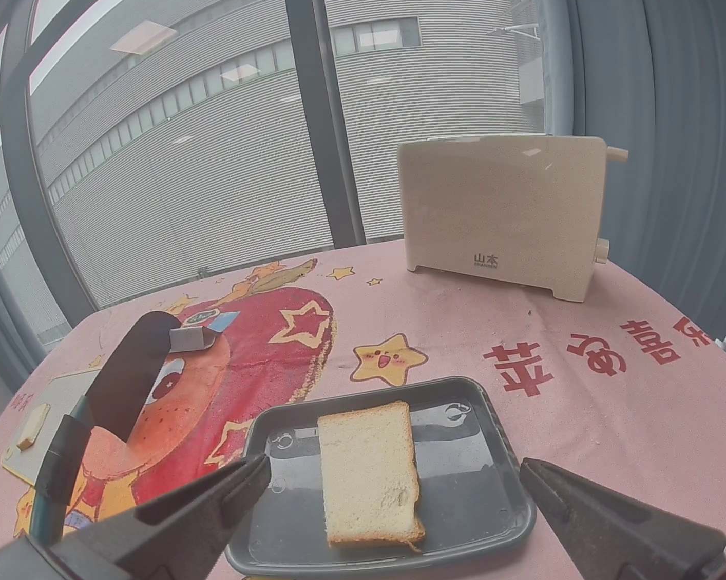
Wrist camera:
### how far is the spot at pixel (377, 373) from the spot at pixel (343, 395) in real life
Measure in centimetres. Digits only.
4.0

### How far is the spot at pixel (377, 373) from me, looking through this camera? Measure in centimetres. Digits only.
19.8

### is the spot at pixel (471, 550) more distant from the lens than the spot at pixel (255, 394)
no

